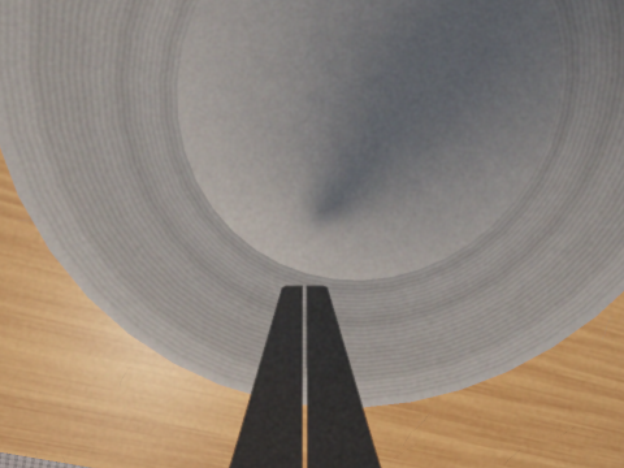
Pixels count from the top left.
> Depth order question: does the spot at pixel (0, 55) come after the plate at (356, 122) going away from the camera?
Nope.
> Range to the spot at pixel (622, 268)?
13.8 cm.
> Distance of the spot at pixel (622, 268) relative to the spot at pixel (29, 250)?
18.0 cm.
